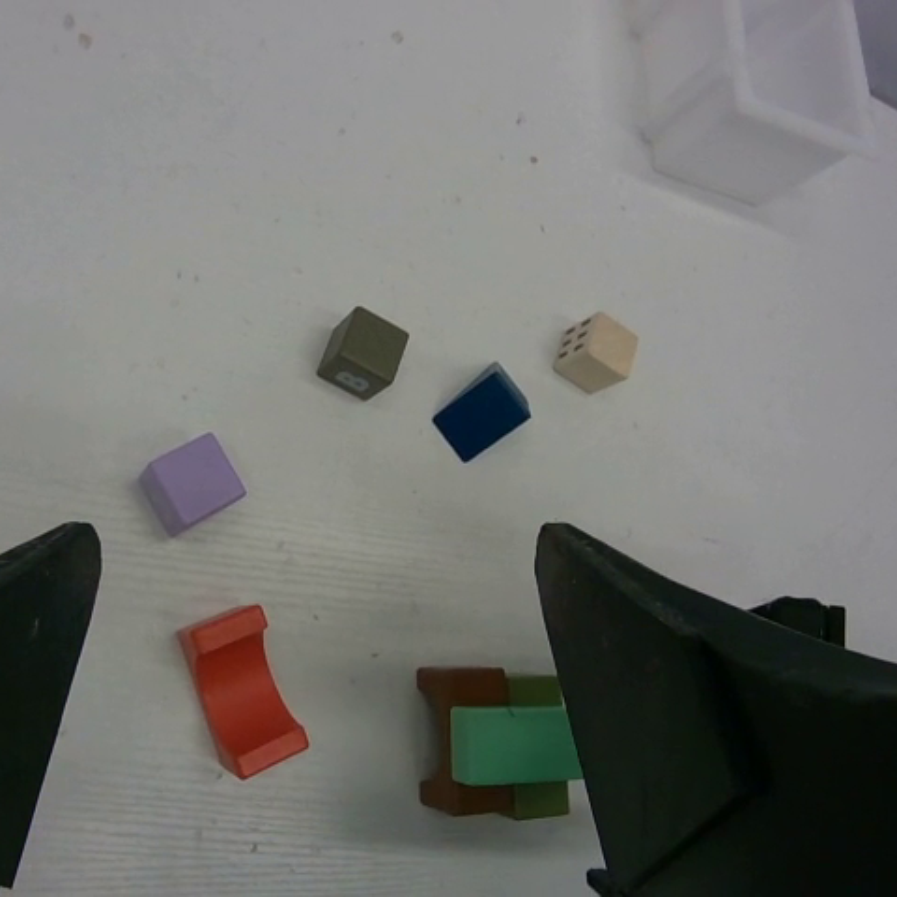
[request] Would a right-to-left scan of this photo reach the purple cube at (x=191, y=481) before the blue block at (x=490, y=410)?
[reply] no
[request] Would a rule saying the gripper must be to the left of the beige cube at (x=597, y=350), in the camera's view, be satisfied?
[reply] yes
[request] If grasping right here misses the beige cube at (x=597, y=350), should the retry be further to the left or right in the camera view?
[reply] right
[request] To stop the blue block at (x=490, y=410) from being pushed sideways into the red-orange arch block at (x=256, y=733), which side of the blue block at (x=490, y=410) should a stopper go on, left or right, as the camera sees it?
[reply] left
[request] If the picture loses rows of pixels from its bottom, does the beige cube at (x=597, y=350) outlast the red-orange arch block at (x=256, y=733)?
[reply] yes
